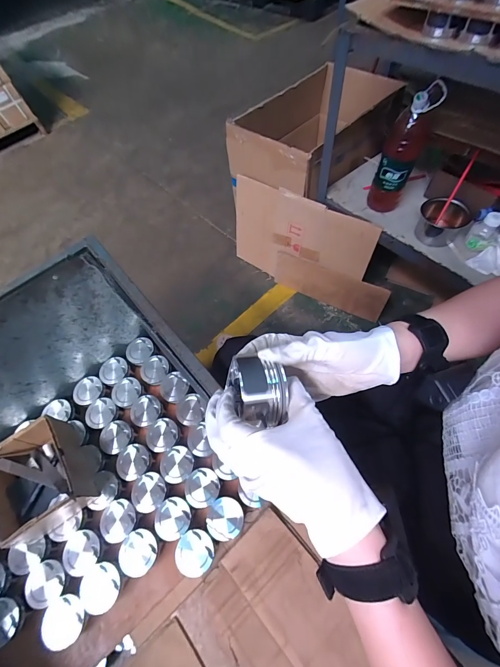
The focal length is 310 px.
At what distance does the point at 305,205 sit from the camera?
1.05 m

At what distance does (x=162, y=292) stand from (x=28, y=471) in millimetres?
843

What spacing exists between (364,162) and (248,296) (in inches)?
26.57

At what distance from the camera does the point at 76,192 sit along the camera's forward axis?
1.70 metres

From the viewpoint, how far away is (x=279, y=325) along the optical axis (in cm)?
124.7

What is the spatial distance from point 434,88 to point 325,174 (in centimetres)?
34.9

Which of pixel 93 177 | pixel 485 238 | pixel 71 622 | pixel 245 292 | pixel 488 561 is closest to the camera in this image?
pixel 488 561

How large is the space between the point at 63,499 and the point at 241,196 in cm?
111.0

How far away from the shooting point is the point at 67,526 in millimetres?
650

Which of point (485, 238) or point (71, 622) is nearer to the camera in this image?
point (71, 622)

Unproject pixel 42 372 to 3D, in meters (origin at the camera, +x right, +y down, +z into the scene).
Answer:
(-0.478, 0.091, 0.707)

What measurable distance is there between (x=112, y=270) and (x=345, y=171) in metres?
0.97

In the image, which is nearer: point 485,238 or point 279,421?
point 279,421

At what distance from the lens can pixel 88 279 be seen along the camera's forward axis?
0.63 meters

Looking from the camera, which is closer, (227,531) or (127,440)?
(227,531)

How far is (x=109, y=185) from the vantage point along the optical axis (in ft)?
5.54

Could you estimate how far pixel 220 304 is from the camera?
1.35 m

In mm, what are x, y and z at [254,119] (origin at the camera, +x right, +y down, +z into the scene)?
(17, -788, 1130)

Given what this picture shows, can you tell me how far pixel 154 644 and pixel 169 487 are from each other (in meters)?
0.27

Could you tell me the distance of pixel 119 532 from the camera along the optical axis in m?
0.63

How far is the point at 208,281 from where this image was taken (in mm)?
1400

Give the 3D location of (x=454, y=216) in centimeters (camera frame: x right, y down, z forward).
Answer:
(58.7, -33.4, 88.0)

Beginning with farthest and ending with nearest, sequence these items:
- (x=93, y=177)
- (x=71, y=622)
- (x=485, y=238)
(x=93, y=177) > (x=485, y=238) > (x=71, y=622)
